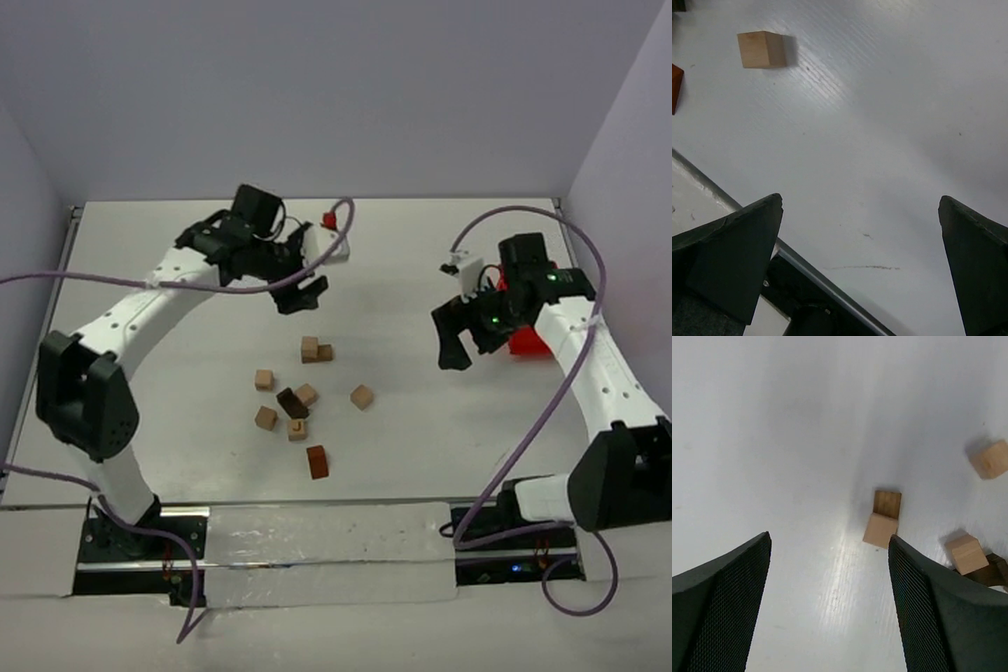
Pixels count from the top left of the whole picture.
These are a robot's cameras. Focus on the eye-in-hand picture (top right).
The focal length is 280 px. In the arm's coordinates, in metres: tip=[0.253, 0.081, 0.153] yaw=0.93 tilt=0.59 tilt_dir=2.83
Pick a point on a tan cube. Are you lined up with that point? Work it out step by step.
Tan cube: pixel (762, 48)
Spot straight below the gripper: (895, 141)
Error right in the picture ≈ -0.119 m
Error up in the picture ≈ 0.088 m
Picture right, in the arm's axes = (cos(yaw), sin(yaw)) = (cos(0.93), sin(0.93)) = (0.598, 0.802)
Picture up, in the arm's axes = (-sin(yaw), cos(yaw)) = (-0.802, 0.598)
Move = error right * picture right + error up * picture up = -0.119 * (0.598, 0.802) + 0.088 * (-0.802, 0.598) = (-0.142, -0.043) m
Target = tip + move = (0.253, 0.081) + (-0.142, -0.043) = (0.111, 0.038) m
Distance to move = sqrt((-0.142)^2 + (-0.043)^2) = 0.148 m
Lined up (within 0.02 m)? 0.148 >= 0.02, so no
